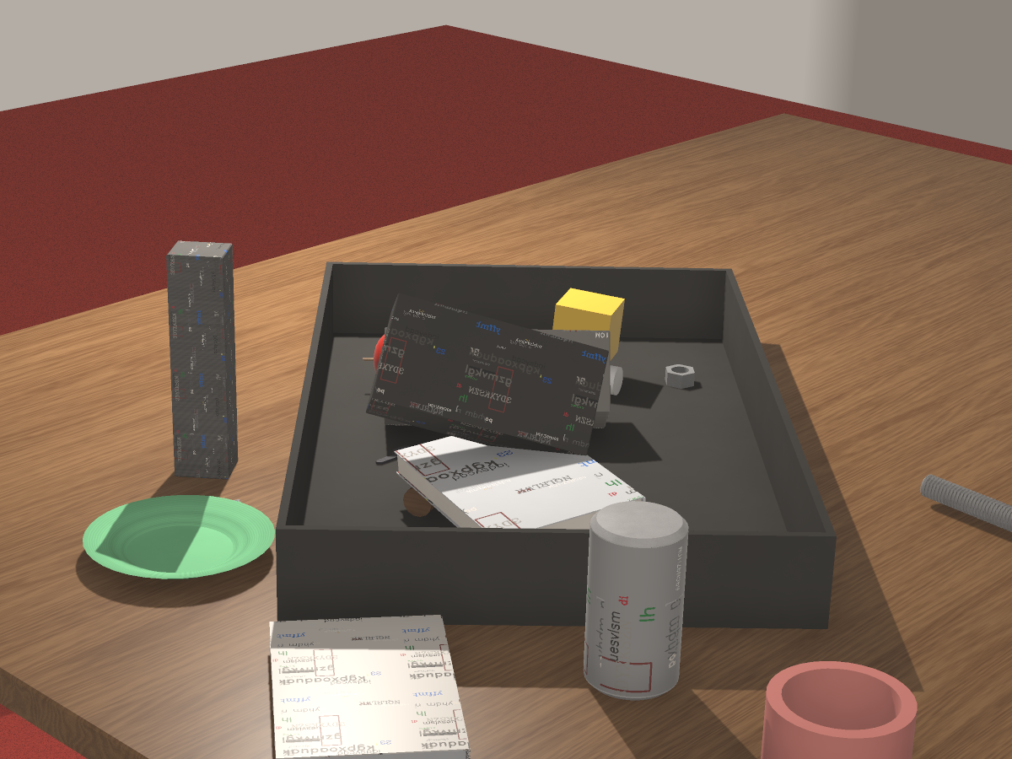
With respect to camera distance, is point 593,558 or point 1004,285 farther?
point 1004,285

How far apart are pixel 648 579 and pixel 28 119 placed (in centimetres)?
532.5

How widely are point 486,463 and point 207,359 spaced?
247 millimetres

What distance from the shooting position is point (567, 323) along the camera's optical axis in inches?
73.66

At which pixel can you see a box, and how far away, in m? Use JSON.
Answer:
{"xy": [202, 358], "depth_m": 1.656}

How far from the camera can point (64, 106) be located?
6495 millimetres

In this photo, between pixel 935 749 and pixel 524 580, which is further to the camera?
pixel 524 580

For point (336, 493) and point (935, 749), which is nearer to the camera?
point (935, 749)

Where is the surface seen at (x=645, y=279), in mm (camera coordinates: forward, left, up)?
(2005, -138, 99)

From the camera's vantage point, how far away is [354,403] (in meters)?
1.849

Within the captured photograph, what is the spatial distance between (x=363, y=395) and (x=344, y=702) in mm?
571

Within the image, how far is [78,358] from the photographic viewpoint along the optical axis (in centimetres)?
194.3

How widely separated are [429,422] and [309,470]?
0.433 ft

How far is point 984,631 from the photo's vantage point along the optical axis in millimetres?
1483

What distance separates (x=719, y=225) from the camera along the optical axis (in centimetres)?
239.5

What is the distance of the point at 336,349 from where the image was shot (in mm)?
1975

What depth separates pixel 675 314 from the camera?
2.019 metres

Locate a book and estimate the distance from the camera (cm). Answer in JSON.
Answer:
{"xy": [365, 690], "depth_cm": 134.9}

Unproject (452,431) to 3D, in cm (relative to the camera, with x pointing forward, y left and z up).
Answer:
(162.5, 4.3, -4.2)
